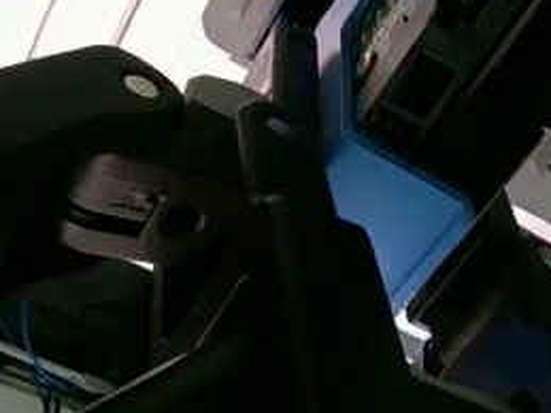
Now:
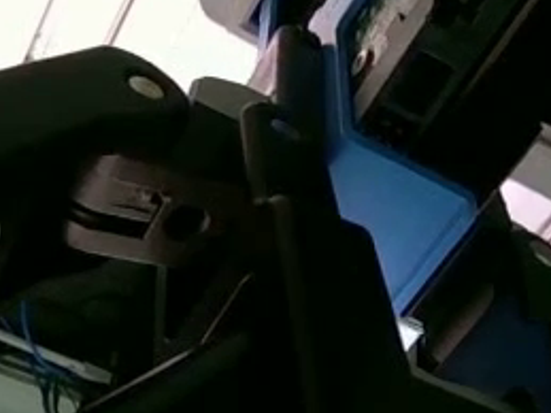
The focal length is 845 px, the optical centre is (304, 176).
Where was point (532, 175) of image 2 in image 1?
[550, 207]
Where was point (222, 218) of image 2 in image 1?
moved
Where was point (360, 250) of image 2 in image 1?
on the gripper
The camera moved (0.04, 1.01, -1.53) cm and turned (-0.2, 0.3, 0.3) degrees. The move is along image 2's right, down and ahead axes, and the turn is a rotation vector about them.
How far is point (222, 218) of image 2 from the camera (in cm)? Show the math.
Same point in image 1: it moved, so can't triangulate
Depth by eye ≈ 11.2 cm
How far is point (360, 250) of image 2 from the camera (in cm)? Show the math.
Same point in image 1: it moves with the camera, so can't triangulate
Depth by eye ≈ 9.5 cm
